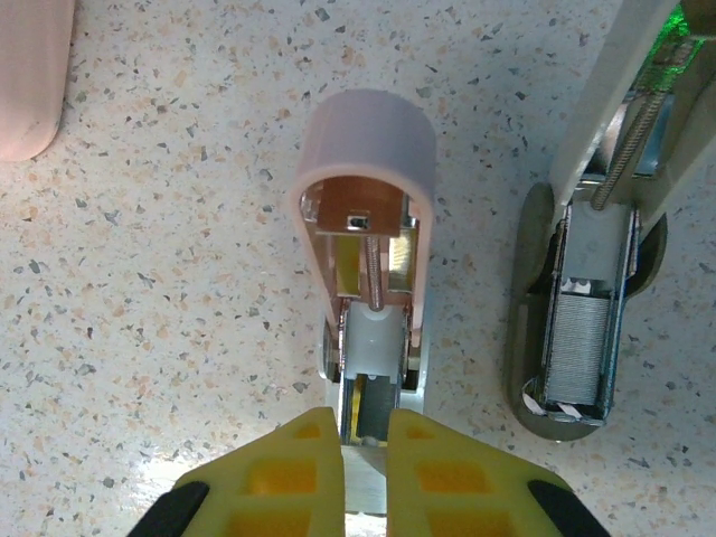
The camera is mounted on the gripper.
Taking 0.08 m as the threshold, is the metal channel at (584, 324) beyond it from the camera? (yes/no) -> Yes.
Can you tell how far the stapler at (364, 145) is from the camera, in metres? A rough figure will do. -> 0.06
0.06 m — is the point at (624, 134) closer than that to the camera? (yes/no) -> No.
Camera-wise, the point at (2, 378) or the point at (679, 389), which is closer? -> point at (679, 389)
